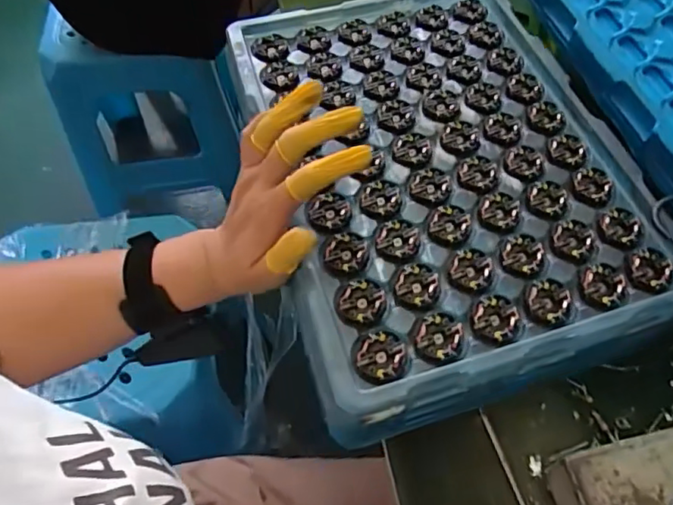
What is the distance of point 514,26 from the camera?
1.656 ft

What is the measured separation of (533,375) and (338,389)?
12.8cm

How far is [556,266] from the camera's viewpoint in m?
0.382

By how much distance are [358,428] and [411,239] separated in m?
0.130

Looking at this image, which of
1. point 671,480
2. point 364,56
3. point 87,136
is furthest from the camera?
point 87,136

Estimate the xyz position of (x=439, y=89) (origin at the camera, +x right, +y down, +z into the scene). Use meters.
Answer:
(0.089, -0.140, 0.471)

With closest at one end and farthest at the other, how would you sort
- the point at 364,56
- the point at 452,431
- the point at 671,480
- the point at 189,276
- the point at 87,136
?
the point at 671,480 → the point at 452,431 → the point at 189,276 → the point at 364,56 → the point at 87,136

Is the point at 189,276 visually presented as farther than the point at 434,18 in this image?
No

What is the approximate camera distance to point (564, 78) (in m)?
0.458

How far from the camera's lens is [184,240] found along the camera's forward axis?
43.5cm

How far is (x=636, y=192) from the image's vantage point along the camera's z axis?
0.409 meters

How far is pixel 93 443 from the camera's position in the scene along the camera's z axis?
0.985 ft

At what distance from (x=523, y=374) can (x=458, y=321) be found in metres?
0.051

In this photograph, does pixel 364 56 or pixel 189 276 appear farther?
pixel 364 56

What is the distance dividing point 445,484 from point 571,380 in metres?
0.111

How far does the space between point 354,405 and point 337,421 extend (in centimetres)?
1.9

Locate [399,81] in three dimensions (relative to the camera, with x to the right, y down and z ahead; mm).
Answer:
(55, -149, 476)

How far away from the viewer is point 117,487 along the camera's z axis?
0.287m

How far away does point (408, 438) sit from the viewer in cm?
37.4

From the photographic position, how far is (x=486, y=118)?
45.2 centimetres

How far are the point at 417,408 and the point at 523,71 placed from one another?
12.16 inches

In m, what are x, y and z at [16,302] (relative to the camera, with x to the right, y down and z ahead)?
(-0.223, 0.033, 0.420)

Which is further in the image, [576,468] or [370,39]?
[370,39]
